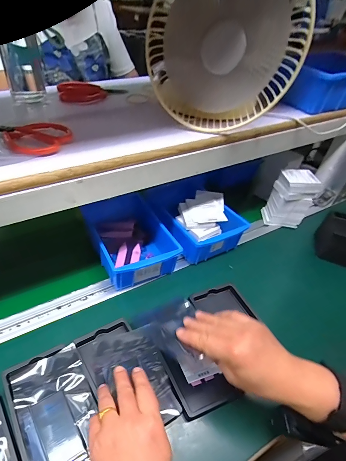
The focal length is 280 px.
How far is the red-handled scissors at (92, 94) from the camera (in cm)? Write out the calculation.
Opposite edges: (57, 92), (127, 92)
Actual size parallel to the image plane: about 12.5 cm
Apparent size = 127 - 57 = 70 px
Depth = focal length * actual size / apparent size = 280 * 12.5 / 70 = 50.0 cm
